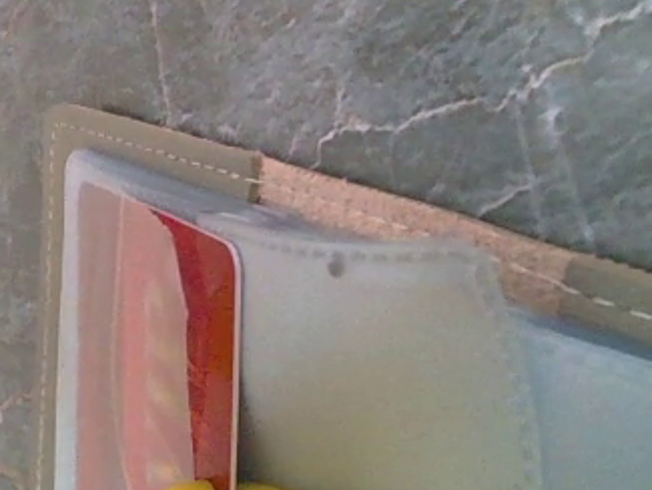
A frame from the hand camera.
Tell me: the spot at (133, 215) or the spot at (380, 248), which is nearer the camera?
spot at (380, 248)
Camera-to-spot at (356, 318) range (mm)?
84
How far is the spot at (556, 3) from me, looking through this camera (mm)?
71
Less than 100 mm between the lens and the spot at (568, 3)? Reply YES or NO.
YES
